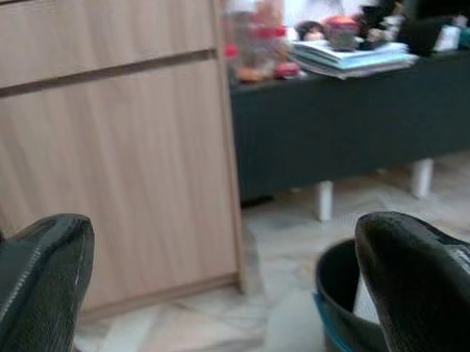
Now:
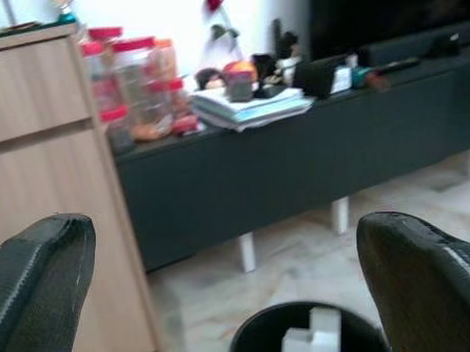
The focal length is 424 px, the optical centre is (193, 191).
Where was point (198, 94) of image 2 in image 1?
[299, 43]
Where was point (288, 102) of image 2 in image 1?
[392, 55]
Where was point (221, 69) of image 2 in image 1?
[322, 22]
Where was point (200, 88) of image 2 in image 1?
[300, 39]
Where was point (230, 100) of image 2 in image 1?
[334, 49]
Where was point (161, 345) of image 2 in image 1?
[241, 269]
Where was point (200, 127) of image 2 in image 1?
[301, 73]
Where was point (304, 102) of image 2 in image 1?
[408, 57]
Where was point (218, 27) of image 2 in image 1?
out of view
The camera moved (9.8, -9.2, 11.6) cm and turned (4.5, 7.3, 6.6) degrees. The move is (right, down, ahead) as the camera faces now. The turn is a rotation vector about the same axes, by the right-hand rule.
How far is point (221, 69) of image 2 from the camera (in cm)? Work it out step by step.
In image 1: (322, 22)
Lens distortion: small
Corrected for the turn = (322, 22) rotated by (-4.5, -7.3, -6.6) degrees = (245, 54)
Parallax in x = 245 − 221 = 24 px
Pixels from centre = 245 − 193 = 52 px
Depth = (focal length × move right − pixels from centre × move ahead) / parallax = (424 × 9.8 − 52 × 11.6) / 24 = (4155.2 − 603.2) / 24 = 3552 / 24 = 148.0 cm
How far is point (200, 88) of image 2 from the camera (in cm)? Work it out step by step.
In image 1: (300, 39)
Lens distortion: small
Corrected for the turn = (300, 39) rotated by (-4.5, -7.3, -6.6) degrees = (227, 71)
Parallax in x = 227 − 200 = 27 px
Pixels from centre = 227 − 193 = 34 px
Depth = (focal length × move right − pixels from centre × move ahead) / parallax = (424 × 9.8 − 34 × 11.6) / 27 = (4155.2 − 394.4) / 27 = 3760.8 / 27 = 139.3 cm
